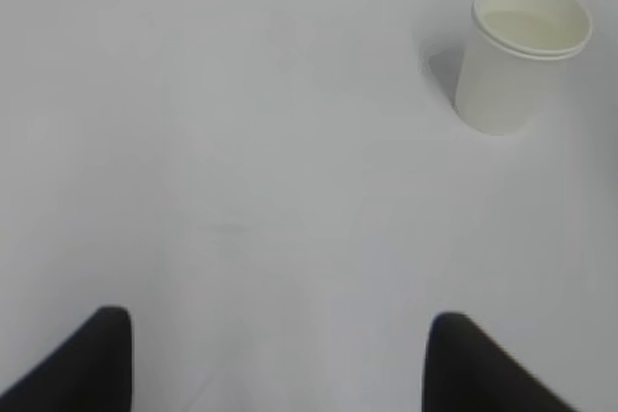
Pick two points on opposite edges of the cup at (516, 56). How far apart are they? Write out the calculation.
Real span: about 5.7 cm
Endpoints: (466, 47), (563, 66)
Span in the image = sqrt((563 - 466)^2 + (66 - 47)^2) = 99 px
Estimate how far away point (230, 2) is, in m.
0.539
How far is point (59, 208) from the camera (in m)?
0.404
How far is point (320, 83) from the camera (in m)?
0.483
